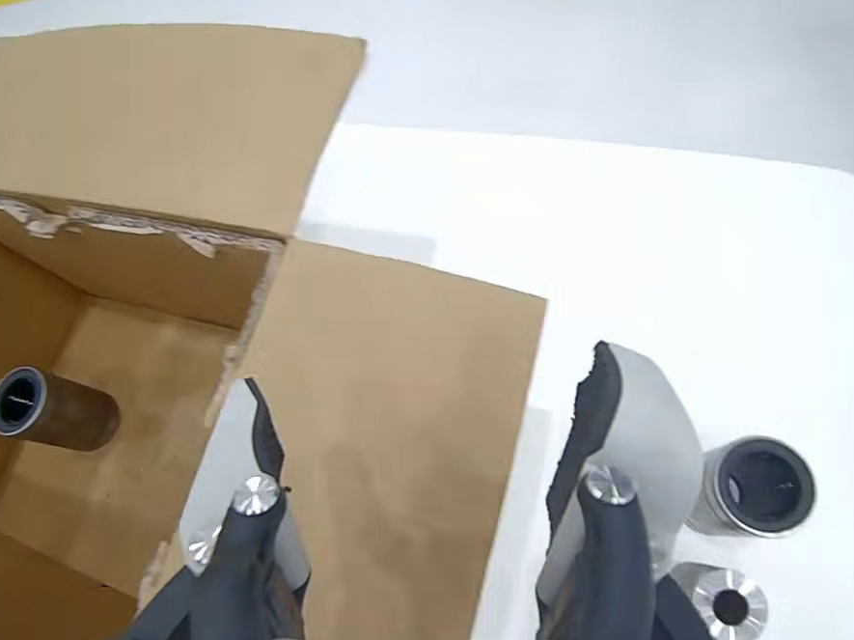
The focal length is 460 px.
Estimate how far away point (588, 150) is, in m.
0.392
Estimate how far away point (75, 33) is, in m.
0.273
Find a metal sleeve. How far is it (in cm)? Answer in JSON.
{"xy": [755, 488], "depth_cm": 26.5}
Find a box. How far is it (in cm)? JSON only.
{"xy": [124, 125], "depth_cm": 24.2}
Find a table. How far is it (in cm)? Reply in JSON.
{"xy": [702, 271], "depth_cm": 34.0}
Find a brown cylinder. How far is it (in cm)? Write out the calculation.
Location: (62, 409)
Opposite edges: (48, 445), (60, 377)
Apparent size = √((60 - 48)² + (445 - 377)²) = 69 px
Physical size ≈ 4.9 cm
Distance = focal length × physical size / apparent size = 460 × 4.9 / 69 = 32.7 cm
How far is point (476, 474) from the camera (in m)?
0.170
